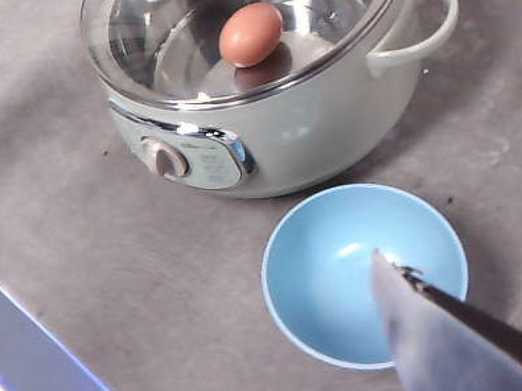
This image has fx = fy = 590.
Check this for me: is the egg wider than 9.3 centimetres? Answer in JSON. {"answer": false}
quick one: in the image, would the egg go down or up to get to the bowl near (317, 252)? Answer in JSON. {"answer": "down"}
